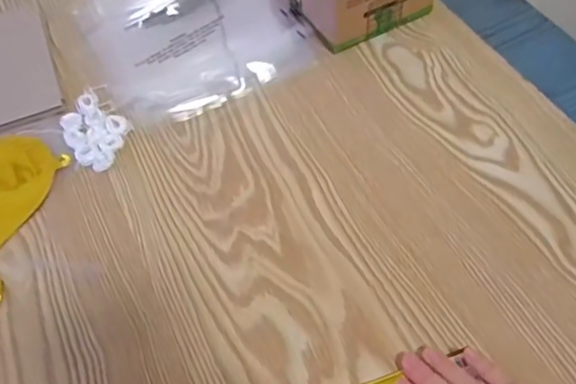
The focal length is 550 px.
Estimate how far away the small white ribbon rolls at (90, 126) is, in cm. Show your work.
Edge pixels: (60, 117), (114, 162)
Physical size ≈ 6.7 cm
Size in the image = √((114 − 60)² + (162 − 117)²) = 70 px
Distance = focal length × physical size / size in the image = 550 × 6.7 / 70 = 52.6 cm
